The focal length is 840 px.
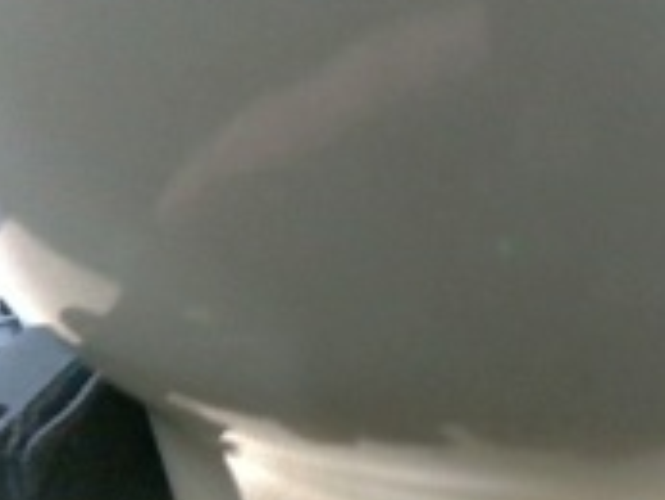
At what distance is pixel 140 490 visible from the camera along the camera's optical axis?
8.7 centimetres

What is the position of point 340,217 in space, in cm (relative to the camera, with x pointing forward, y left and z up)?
(4.8, -0.1, 0.2)

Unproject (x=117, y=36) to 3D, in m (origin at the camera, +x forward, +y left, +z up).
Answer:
(0.049, 0.012, 0.012)

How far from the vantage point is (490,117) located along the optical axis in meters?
0.042

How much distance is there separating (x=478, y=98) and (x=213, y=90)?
0.015 meters

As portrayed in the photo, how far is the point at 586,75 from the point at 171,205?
0.026 meters

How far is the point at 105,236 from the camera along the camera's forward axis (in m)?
0.056

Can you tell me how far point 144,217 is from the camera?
5.4cm

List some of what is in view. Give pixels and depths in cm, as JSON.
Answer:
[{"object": "tumbler", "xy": [590, 144], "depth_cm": 4.1}]

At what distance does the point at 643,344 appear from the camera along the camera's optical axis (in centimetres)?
4.5

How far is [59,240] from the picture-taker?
5.9cm

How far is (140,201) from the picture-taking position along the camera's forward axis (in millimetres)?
53

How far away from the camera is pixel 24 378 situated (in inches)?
3.15
